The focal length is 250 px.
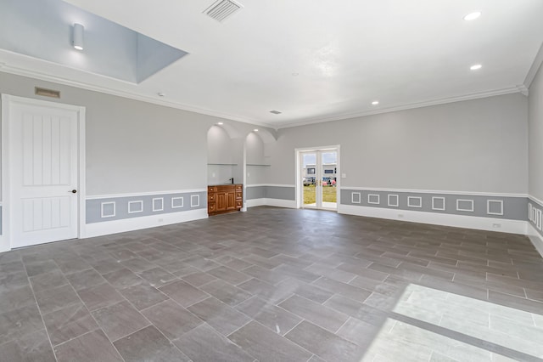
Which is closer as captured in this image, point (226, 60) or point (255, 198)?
point (226, 60)

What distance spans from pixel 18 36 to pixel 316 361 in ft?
18.9

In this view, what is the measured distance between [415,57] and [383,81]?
39.0 inches

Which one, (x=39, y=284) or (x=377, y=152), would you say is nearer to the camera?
(x=39, y=284)

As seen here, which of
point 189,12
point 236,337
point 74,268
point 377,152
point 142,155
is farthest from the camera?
point 377,152

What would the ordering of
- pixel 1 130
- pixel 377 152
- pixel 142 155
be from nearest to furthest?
pixel 1 130, pixel 142 155, pixel 377 152

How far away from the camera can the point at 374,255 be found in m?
3.93

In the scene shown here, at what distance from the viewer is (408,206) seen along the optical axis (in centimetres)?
653

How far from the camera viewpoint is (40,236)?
14.9 ft

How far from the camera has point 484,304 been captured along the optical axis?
97.6 inches

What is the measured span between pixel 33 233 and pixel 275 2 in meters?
5.40

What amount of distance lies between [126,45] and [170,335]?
17.2ft

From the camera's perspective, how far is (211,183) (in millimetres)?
8156

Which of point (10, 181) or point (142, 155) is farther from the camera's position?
point (142, 155)

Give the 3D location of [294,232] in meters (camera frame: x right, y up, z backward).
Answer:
(0.50, -1.11, -5.42)

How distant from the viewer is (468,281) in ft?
9.84

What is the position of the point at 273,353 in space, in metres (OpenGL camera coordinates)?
(0.02, -1.24, -1.81)

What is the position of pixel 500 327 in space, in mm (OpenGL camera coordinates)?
(1922, -1230, -2115)

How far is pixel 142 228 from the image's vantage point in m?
5.75

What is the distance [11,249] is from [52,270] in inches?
64.4

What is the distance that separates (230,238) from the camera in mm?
5008

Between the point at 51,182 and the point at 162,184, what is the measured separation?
205 centimetres

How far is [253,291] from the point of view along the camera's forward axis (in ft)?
9.12
